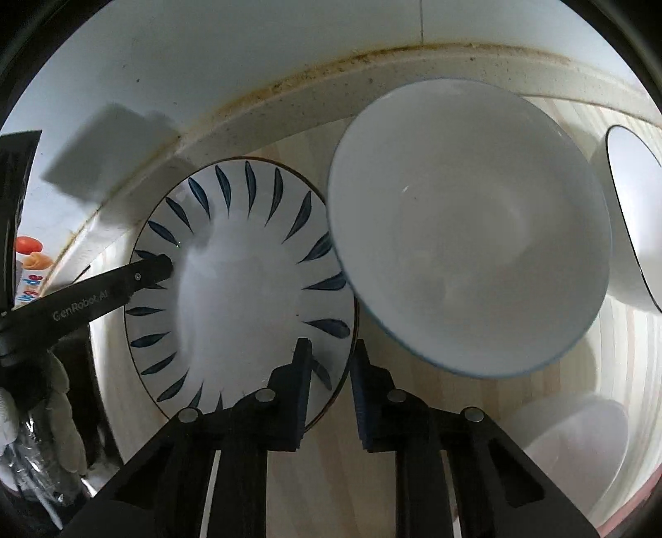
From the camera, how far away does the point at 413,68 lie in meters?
0.102

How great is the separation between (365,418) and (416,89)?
121 mm

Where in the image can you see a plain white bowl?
(467, 227)

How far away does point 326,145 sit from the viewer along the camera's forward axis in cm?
14.4

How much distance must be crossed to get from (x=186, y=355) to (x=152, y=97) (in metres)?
0.164

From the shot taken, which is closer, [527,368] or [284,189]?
[527,368]

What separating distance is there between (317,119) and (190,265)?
0.420 ft

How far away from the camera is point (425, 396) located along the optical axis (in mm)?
119

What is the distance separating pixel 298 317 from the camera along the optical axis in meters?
0.133

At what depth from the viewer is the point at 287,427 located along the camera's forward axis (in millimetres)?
67

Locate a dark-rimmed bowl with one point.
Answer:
[633, 215]

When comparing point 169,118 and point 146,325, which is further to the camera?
point 146,325

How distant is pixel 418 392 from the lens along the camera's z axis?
0.120 metres

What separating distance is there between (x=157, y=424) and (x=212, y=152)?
23.0 centimetres

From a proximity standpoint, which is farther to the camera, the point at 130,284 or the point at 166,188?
the point at 166,188

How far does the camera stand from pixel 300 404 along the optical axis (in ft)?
0.260

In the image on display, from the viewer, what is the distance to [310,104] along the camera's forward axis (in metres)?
0.125

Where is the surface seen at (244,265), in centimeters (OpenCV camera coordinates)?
(-5.1, -0.9, 14.7)

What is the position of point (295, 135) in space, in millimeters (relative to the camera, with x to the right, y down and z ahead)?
(-23, -95, 149)
